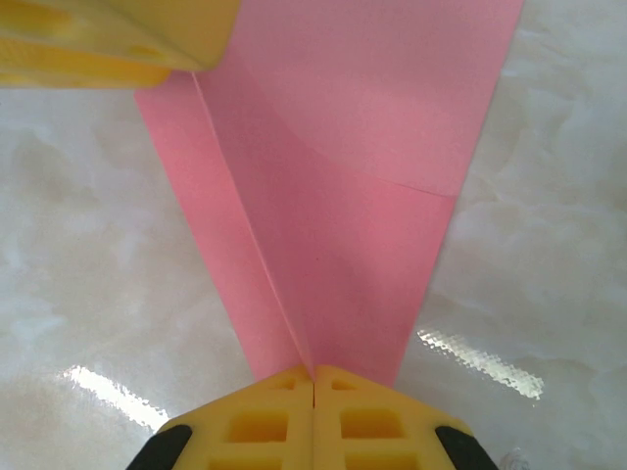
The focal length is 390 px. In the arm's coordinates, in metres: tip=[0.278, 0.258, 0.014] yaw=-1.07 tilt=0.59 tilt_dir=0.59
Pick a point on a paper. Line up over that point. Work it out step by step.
Paper: pixel (316, 156)
Where the gripper would land: (317, 379)
Offset right in the picture ≈ 0.000 m
Offset up in the picture ≈ 0.058 m
Picture right, in the arm's axes = (cos(yaw), sin(yaw)) = (cos(-1.07), sin(-1.07)) = (0.480, -0.877)
Picture up, in the arm's axes = (-sin(yaw), cos(yaw)) = (0.877, 0.480)
Move = offset right × picture right + offset up × picture up = 0.000 × (0.480, -0.877) + 0.058 × (0.877, 0.480) = (0.051, 0.028) m
Target = tip + move = (0.278, 0.258) + (0.051, 0.028) = (0.329, 0.286) m
Distance to move = √(0.051² + 0.028²) = 0.058 m
Already lined up (within 0.02 m)? 0.058 ≥ 0.02, so no
